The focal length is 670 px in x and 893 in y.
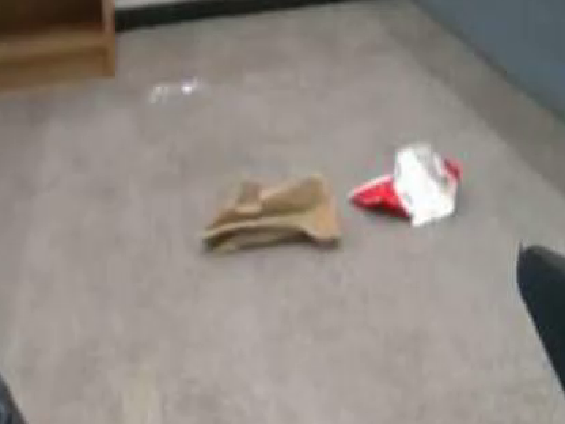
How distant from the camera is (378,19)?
70.12 inches

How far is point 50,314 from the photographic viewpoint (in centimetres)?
81.4

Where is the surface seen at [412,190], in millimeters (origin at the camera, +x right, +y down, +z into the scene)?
(181, -22, 991)

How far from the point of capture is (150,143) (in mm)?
1227

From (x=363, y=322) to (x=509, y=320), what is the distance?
0.166 metres

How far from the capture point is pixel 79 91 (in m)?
1.451

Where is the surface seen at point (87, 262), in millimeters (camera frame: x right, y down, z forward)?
(-276, 53, 911)

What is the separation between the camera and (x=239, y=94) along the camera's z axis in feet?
4.595

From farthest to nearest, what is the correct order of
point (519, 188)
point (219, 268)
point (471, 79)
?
point (471, 79), point (519, 188), point (219, 268)

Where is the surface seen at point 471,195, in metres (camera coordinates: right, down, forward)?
(0.277, -0.018, 1.044)

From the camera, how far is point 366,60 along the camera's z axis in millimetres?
1539

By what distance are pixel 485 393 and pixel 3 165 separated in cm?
87.4

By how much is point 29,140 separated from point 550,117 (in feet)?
3.163

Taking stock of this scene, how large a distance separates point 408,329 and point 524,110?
61.8 centimetres

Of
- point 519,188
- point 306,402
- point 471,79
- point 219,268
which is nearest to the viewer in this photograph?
point 306,402

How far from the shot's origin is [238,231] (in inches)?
36.32

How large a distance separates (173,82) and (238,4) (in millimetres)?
463

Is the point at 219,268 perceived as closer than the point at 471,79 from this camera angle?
Yes

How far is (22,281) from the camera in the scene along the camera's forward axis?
87.4 centimetres

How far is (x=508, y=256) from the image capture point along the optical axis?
91.5 cm

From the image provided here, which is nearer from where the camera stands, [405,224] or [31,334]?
[31,334]

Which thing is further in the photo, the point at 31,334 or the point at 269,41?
the point at 269,41

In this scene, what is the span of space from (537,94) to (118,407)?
92.2cm
